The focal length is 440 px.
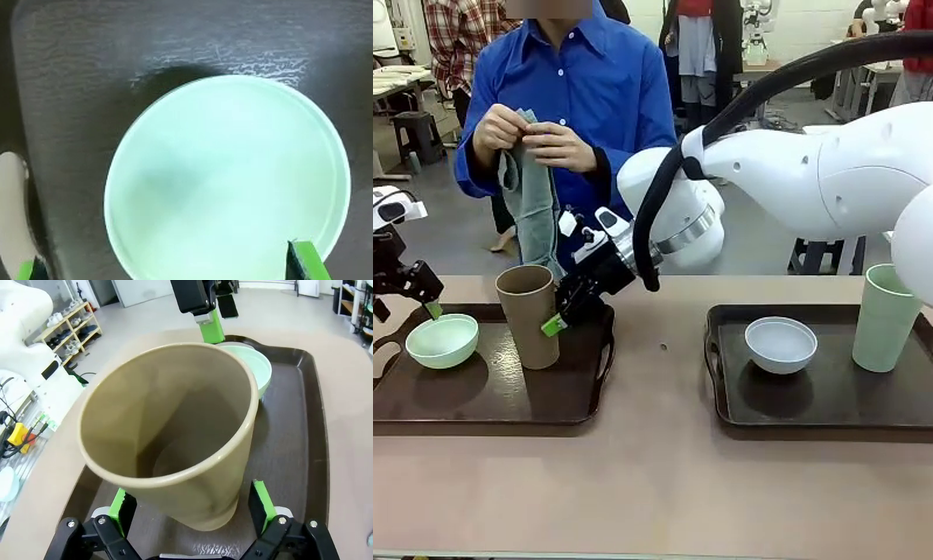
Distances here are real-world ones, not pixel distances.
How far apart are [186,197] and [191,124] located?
1.59 inches

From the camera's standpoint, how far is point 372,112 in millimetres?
255

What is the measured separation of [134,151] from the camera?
18.5cm

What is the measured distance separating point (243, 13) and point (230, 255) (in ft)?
0.430

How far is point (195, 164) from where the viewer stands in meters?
0.234

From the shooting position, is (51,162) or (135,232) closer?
(135,232)

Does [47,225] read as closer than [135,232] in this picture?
No

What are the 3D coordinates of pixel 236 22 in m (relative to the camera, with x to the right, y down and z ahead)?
(0.027, -0.064, 0.231)

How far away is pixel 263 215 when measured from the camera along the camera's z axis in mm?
235

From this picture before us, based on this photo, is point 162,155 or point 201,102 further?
point 162,155

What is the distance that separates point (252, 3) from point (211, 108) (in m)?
0.065

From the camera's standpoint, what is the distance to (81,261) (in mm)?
245

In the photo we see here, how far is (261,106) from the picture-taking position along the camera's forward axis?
8.34 inches

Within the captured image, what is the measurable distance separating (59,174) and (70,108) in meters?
0.037

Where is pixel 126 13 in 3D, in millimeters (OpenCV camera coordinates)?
(-32, -66, 222)

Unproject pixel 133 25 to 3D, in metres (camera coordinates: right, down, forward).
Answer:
(-0.028, -0.060, 0.224)

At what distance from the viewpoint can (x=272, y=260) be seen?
0.222m

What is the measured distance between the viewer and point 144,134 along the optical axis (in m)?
0.184

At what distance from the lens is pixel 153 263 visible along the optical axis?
20.8 cm

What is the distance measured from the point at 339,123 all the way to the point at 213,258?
0.110 metres

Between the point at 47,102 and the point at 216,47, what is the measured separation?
95 mm

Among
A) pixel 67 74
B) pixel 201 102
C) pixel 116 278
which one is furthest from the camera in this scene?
pixel 116 278

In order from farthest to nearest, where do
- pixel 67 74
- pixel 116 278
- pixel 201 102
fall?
pixel 116 278 → pixel 67 74 → pixel 201 102
